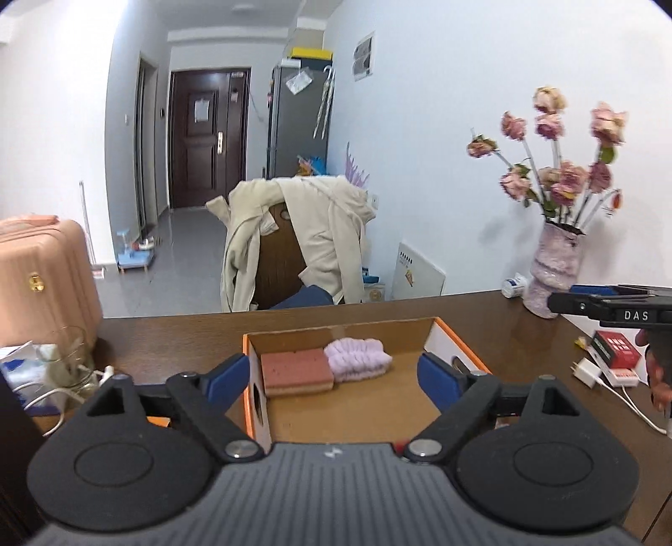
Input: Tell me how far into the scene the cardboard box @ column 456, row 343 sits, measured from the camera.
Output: 46.7 centimeters.
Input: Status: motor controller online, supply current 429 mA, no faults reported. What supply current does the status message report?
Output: 429 mA
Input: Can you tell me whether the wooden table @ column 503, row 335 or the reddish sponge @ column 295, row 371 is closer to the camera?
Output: Pretty sure it's the reddish sponge.
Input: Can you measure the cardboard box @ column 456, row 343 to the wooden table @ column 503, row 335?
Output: They're about 22.4 centimeters apart.
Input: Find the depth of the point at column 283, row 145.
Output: Depth: 271.7 centimeters.
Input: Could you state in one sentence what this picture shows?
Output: The picture shows a gripper in front of an open box on a wooden table, in a home with a draped chair, a vase of flowers and a dark door in the background.
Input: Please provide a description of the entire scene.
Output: A dark wooden table in a white-walled room holds an open box, a vase of pink flowers and several small items, with black gripper hardware in the foreground. Behind the table, a cream garment is draped over a chair, and a pink suitcase stands at the left. A hallway in the background leads to a dark door, with a grey refrigerator nearby.
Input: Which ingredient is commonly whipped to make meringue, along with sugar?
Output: Egg whites
